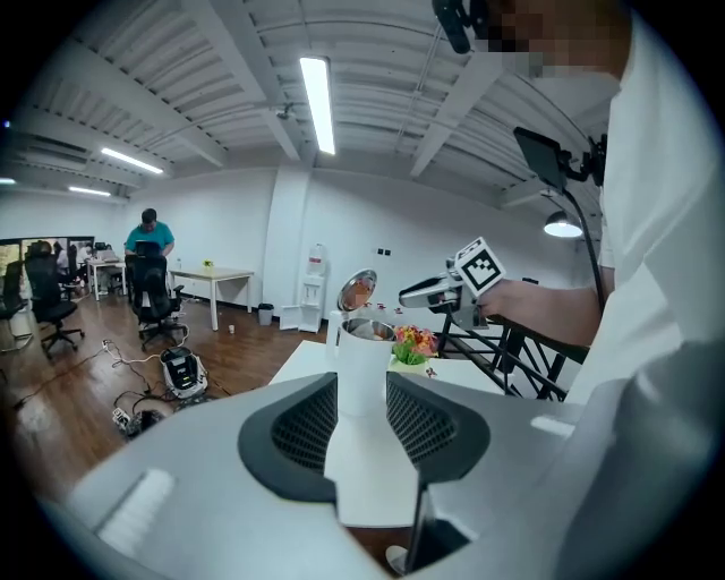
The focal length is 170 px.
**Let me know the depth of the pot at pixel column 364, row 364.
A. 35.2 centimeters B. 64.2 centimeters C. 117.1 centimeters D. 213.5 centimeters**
A

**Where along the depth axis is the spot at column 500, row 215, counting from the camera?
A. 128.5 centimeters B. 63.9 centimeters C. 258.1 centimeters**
C

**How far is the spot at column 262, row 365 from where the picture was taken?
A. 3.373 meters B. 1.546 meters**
B

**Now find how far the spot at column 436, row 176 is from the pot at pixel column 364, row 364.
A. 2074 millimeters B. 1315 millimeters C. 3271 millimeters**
C

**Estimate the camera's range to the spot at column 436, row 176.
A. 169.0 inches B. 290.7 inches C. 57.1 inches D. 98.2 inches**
D

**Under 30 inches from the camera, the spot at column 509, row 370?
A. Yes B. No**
B

